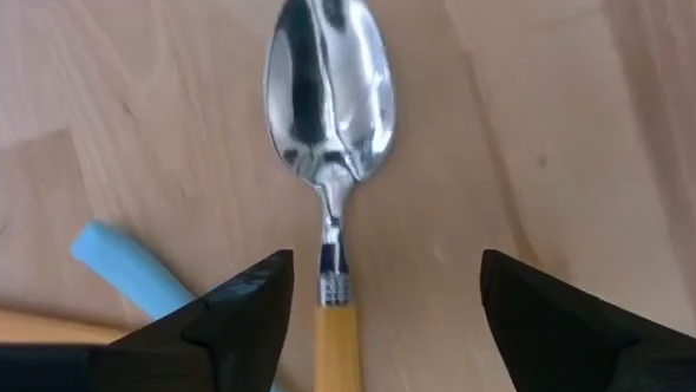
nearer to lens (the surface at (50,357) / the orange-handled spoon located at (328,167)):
surface at (50,357)
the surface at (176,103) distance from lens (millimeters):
130
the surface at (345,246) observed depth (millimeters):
123
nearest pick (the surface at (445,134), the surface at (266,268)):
surface at (266,268)
